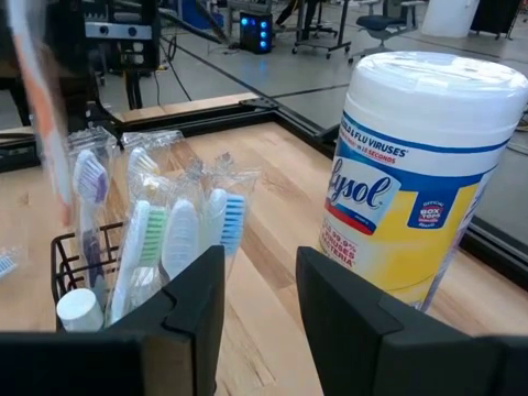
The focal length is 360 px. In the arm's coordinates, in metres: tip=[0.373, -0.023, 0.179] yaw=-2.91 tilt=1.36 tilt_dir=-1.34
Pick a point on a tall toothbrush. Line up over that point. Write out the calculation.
Tall toothbrush: pixel (90, 180)
Going straight down, the gripper lands: below the image
Offset right in the image ≈ -0.082 m
Offset up in the image ≈ 0.081 m
Image right, in the arm's axes = (cos(yaw), sin(yaw)) = (cos(-2.91), sin(-2.91)) = (-0.973, -0.230)
Image up, in the arm's axes = (-sin(yaw), cos(yaw)) = (0.230, -0.973)
Move = offset right * image right + offset up * image up = -0.082 * (-0.973, -0.230) + 0.081 * (0.230, -0.973) = (0.098, -0.060) m
Goal = tip + move = (0.373, -0.023) + (0.098, -0.060) = (0.471, -0.083) m
Distance to move = sqrt(0.098^2 + (-0.060)^2) = 0.115 m
Already lined up (within 0.02 m)? 0.115 >= 0.02, so no
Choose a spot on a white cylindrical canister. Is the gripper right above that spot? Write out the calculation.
White cylindrical canister: pixel (436, 105)
Going straight down, the gripper lands: below the image
Offset right in the image ≈ 0.108 m
Offset up in the image ≈ 0.115 m
Image right, in the arm's axes = (cos(yaw), sin(yaw)) = (cos(-2.91), sin(-2.91)) = (-0.973, -0.230)
Image up, in the arm's axes = (-sin(yaw), cos(yaw)) = (0.230, -0.973)
Move = offset right * image right + offset up * image up = 0.108 * (-0.973, -0.230) + 0.115 * (0.230, -0.973) = (-0.079, -0.137) m
Goal = tip + move = (0.373, -0.023) + (-0.079, -0.137) = (0.294, -0.160) m
Distance to move = sqrt((-0.079)^2 + (-0.137)^2) = 0.158 m
Lined up (within 0.02 m)? 0.158 >= 0.02, so no
